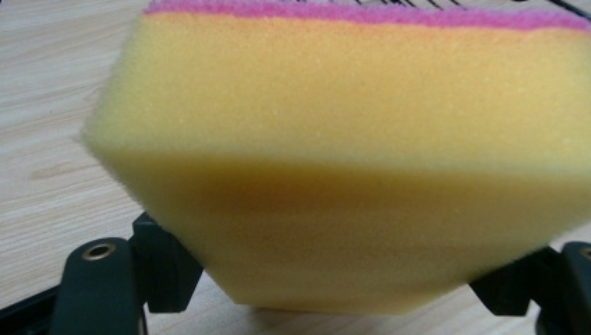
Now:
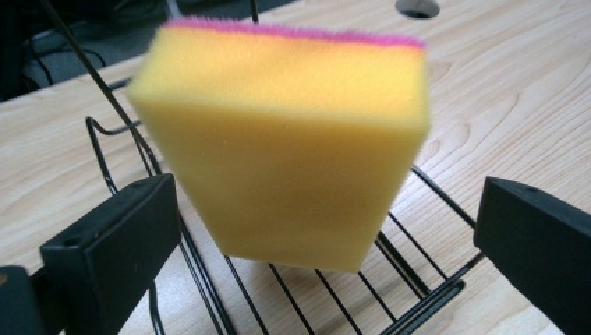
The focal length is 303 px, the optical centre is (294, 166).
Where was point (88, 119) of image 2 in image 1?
out of view
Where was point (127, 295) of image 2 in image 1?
on the gripper
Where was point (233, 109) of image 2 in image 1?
moved
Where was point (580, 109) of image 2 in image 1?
out of view
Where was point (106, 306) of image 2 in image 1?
on the gripper
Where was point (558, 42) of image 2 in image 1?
out of view
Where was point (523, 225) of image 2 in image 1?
on the gripper
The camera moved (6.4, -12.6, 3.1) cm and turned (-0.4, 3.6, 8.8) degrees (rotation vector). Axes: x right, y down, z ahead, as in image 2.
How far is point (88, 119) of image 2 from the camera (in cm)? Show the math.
Same point in image 1: out of view, so can't triangulate
Depth by eye ≈ 17.9 cm
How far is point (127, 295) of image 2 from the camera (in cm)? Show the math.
Same point in image 1: it moves with the camera, so can't triangulate
Depth by eye ≈ 6.6 cm
